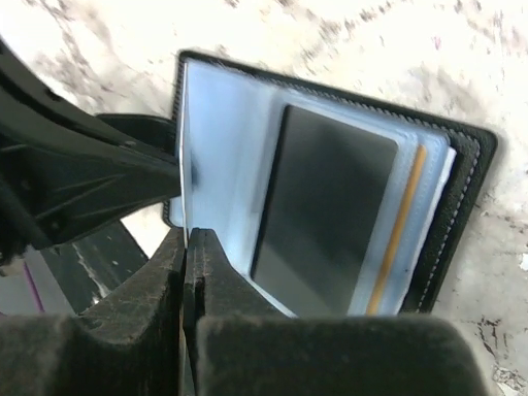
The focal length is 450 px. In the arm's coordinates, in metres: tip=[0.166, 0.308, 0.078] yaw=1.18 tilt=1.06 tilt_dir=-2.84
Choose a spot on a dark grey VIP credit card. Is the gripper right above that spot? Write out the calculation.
Dark grey VIP credit card: pixel (335, 158)
Where the gripper would land: (302, 211)
Offset right in the image ≈ 0.016 m
Offset up in the image ≈ 0.024 m
Image right, in the arm's axes = (cos(yaw), sin(yaw)) = (cos(1.18), sin(1.18)) = (0.381, 0.925)
Image up, in the arm's axes = (-sin(yaw), cos(yaw)) = (-0.925, 0.381)
Move = offset right * image right + offset up * image up = 0.016 * (0.381, 0.925) + 0.024 * (-0.925, 0.381) = (-0.016, 0.024) m
Goal = tip + move = (0.166, 0.308) + (-0.016, 0.024) = (0.150, 0.332) m
Distance to move = sqrt((-0.016)^2 + 0.024^2) = 0.029 m
Lined up (within 0.02 m)? 0.029 >= 0.02, so no
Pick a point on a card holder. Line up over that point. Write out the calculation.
Card holder: pixel (471, 139)
Where the gripper would land: (302, 211)
Offset right in the image ≈ 0.062 m
Offset up in the image ≈ 0.032 m
Image right, in the arm's axes = (cos(yaw), sin(yaw)) = (cos(1.18), sin(1.18)) = (0.381, 0.925)
Image up, in the arm's axes = (-sin(yaw), cos(yaw)) = (-0.925, 0.381)
Move = offset right * image right + offset up * image up = 0.062 * (0.381, 0.925) + 0.032 * (-0.925, 0.381) = (-0.006, 0.070) m
Goal = tip + move = (0.166, 0.308) + (-0.006, 0.070) = (0.160, 0.378) m
Distance to move = sqrt((-0.006)^2 + 0.070^2) = 0.070 m
Lined up to begin with (within 0.02 m)? 0.070 >= 0.02, so no
